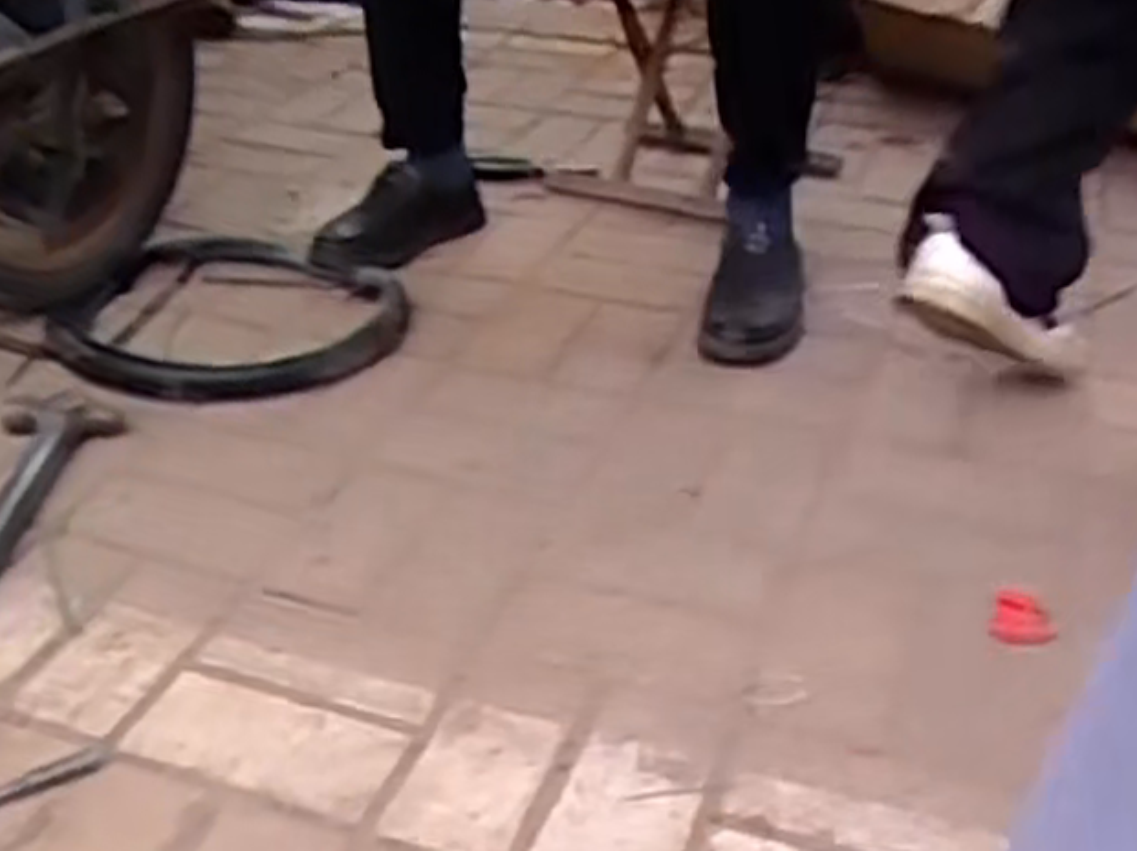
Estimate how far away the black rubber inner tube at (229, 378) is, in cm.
142.2
